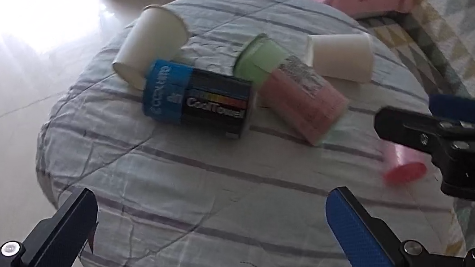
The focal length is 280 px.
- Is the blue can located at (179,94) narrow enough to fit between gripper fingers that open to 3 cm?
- No.
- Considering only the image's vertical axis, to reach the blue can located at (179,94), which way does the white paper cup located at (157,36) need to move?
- Down.
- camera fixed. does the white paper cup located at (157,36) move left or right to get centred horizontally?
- Right.
